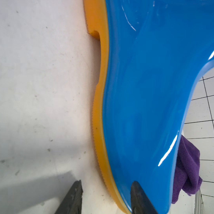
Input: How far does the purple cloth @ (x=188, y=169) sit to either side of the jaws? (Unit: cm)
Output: 15.9 cm to the right
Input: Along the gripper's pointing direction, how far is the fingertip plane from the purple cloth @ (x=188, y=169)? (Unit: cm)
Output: 10.4 cm
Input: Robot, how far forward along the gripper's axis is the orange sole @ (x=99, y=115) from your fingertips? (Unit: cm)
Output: 2.8 cm
